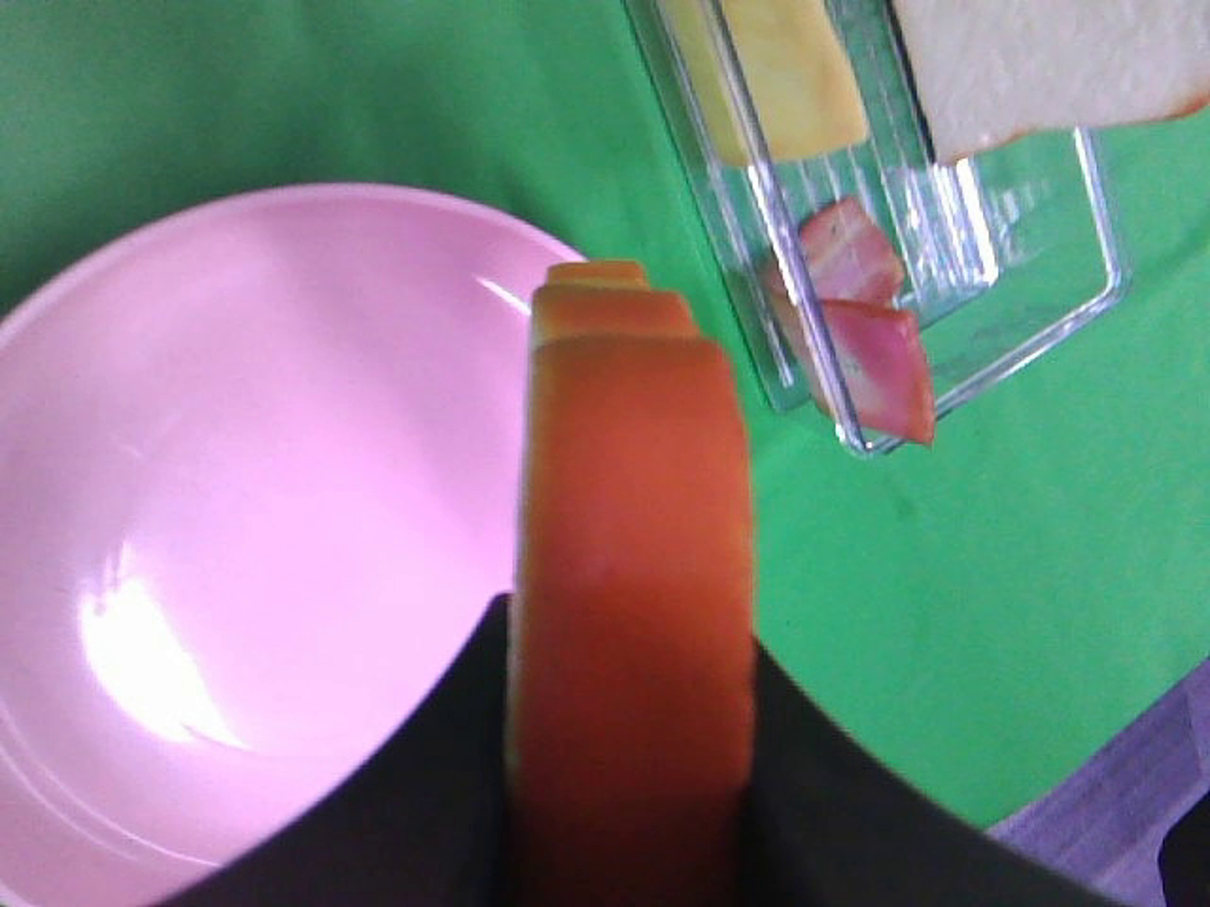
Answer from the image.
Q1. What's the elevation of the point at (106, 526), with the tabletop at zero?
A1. 2.0cm

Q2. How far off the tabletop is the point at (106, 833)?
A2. 1.6cm

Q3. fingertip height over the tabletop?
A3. 16.0cm

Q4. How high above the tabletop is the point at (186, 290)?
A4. 1.6cm

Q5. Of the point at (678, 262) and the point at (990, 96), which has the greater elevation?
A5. the point at (990, 96)

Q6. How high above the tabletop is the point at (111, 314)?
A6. 2.1cm

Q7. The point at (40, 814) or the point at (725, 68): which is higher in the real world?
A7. the point at (725, 68)

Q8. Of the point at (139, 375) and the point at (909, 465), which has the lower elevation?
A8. the point at (909, 465)

